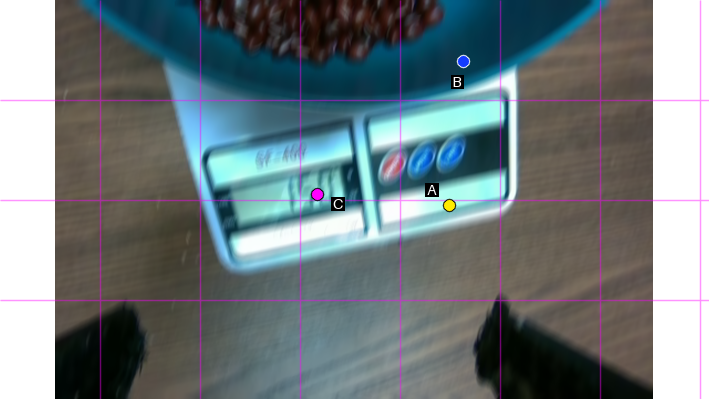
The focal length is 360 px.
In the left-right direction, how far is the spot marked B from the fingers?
40 millimeters right.

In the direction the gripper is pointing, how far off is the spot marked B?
34 millimeters.

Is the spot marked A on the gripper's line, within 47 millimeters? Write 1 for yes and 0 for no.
0

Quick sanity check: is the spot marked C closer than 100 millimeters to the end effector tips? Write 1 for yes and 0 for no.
1

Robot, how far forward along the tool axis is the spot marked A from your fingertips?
91 millimeters.

